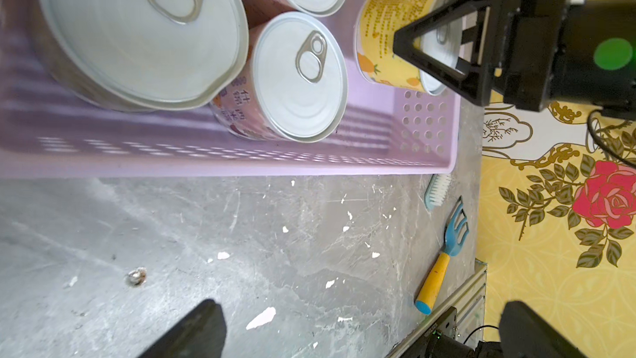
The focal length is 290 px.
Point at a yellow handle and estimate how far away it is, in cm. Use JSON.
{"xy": [424, 303], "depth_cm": 43.6}
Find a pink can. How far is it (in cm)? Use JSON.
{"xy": [284, 100], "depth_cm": 17.6}
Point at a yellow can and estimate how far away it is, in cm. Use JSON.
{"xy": [392, 9], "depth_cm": 22.5}
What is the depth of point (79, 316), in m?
0.157
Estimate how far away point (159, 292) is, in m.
0.185
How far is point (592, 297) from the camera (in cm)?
60.4
